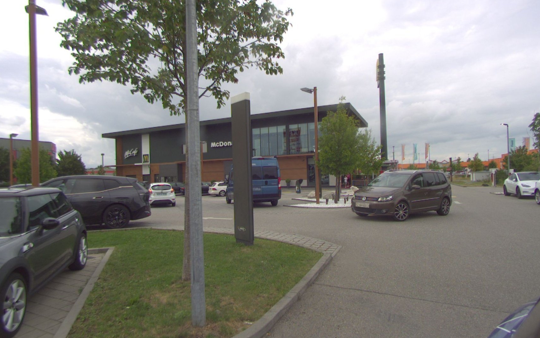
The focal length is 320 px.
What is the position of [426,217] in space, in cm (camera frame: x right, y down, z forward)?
(533, 159, 1105)

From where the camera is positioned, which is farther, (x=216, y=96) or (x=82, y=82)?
(x=216, y=96)

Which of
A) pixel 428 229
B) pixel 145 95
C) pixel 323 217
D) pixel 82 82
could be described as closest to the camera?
pixel 82 82

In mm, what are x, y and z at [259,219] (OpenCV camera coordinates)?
(-376, 1713, 11152)

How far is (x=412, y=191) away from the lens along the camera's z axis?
1066 centimetres

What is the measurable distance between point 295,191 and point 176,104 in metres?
27.2

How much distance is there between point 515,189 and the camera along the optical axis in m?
21.6

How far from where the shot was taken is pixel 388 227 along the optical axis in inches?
353

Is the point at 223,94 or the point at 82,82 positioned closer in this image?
the point at 82,82

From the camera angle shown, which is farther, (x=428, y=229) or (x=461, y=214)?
(x=461, y=214)

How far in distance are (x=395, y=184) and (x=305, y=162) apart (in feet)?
92.8

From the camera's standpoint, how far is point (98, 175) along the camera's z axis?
9592 millimetres

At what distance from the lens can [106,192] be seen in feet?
31.1

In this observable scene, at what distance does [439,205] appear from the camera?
11621mm

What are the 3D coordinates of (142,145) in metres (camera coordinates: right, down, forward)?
(-20.71, -3.73, 50.28)

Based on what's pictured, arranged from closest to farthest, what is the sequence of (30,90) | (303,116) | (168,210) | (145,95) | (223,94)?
(145,95), (223,94), (30,90), (168,210), (303,116)

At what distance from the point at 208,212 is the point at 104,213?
529 centimetres

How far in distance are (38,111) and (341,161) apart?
12.3m

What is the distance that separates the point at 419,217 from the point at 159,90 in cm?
958

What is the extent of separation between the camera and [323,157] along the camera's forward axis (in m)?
15.7

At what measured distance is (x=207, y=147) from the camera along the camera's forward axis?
120 inches

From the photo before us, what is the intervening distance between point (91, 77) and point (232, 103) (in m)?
3.17

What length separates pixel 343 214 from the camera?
1203 centimetres
